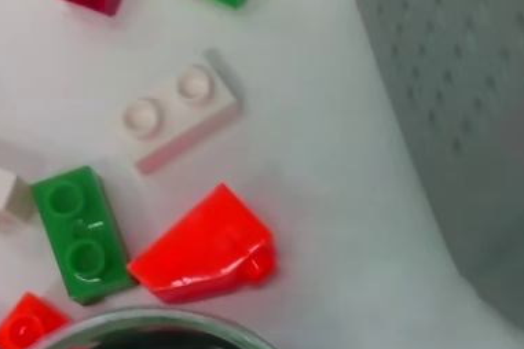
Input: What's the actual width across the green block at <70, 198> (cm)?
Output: Somewhere near 1.7 cm.
